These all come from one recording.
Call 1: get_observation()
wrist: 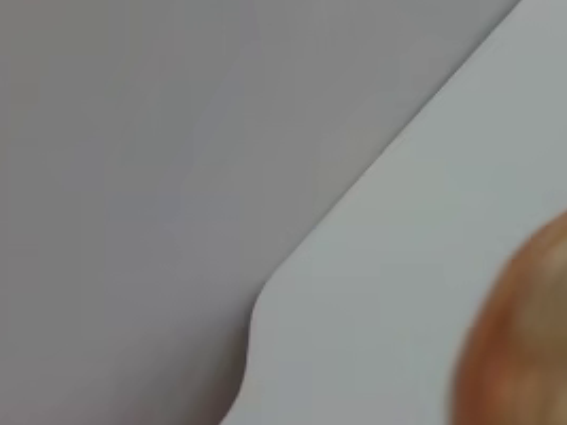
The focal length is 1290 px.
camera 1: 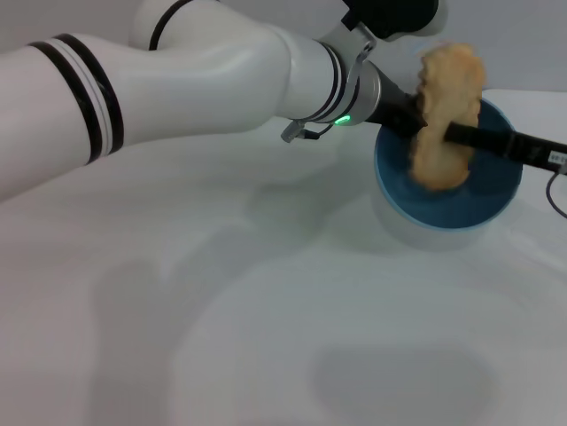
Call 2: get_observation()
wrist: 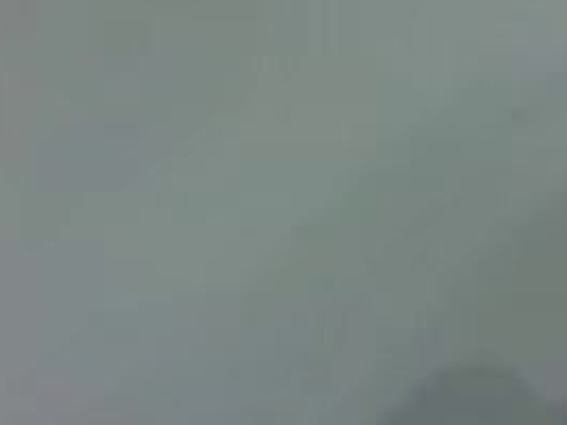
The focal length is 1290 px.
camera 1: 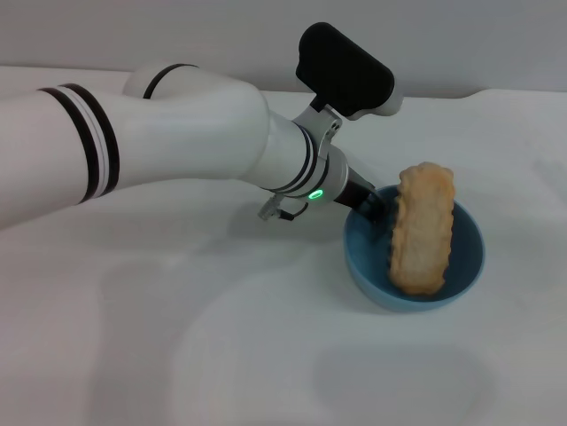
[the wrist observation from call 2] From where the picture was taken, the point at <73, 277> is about 304 mm away.
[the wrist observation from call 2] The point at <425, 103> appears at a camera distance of 340 mm.
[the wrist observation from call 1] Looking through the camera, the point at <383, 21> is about 467 mm away.
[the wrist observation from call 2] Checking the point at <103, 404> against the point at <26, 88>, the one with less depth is the point at <103, 404>.
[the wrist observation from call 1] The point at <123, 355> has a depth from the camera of 404 mm.
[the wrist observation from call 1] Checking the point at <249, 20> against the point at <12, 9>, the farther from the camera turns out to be the point at <249, 20>.
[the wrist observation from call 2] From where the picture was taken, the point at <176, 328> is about 297 mm away.
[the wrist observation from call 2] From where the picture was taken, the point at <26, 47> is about 346 mm away.
